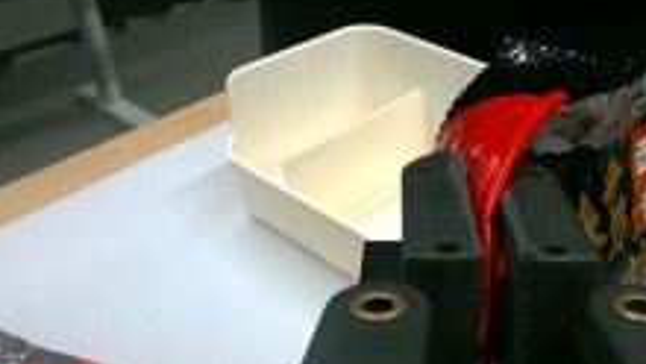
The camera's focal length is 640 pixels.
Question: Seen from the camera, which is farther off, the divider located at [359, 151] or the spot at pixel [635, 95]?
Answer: the divider located at [359, 151]

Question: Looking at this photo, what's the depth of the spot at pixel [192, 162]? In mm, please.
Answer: 499mm

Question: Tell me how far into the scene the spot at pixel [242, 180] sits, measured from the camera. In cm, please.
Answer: 40.8cm

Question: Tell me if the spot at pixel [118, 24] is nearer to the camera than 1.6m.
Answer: no

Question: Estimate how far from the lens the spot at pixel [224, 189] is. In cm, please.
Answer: 47.0cm

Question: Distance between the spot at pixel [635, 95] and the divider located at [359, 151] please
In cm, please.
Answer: 28.9cm

